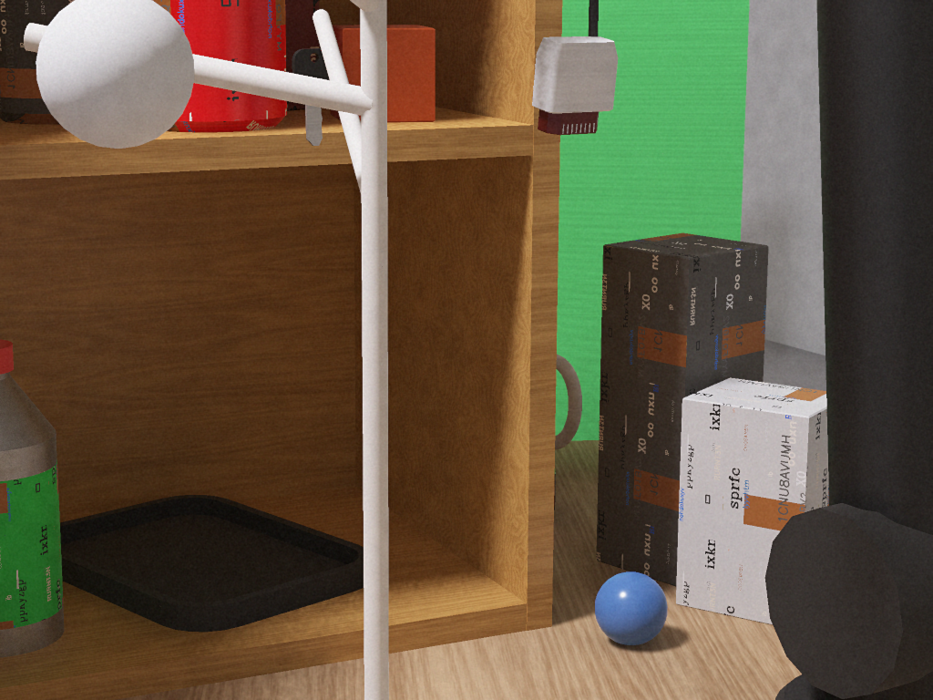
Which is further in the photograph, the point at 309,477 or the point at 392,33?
the point at 309,477

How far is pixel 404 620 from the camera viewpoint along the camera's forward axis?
1.000 metres

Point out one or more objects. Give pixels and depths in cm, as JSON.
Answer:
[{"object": "ball", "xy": [115, 71], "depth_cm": 48.7}, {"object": "plug", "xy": [574, 83], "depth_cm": 67.2}]

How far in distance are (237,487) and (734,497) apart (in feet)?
1.141

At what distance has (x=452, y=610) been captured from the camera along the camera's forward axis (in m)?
1.016

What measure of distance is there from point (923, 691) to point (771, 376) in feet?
14.157

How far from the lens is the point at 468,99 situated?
3.409ft

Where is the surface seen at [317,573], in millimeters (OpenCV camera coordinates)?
(-83, 125, 1031)

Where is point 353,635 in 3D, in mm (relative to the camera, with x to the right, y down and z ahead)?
(-60, 152, 984)

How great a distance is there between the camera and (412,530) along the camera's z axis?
1154mm

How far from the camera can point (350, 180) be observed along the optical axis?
3.952 ft

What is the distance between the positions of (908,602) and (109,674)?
1.312ft

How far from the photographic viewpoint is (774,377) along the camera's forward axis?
506.6 cm

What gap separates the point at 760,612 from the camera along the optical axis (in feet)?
3.422

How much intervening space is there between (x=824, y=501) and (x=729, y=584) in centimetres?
7.2

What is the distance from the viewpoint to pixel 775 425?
40.05 inches

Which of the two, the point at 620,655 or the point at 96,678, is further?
the point at 620,655

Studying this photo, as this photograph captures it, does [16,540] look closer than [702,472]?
Yes
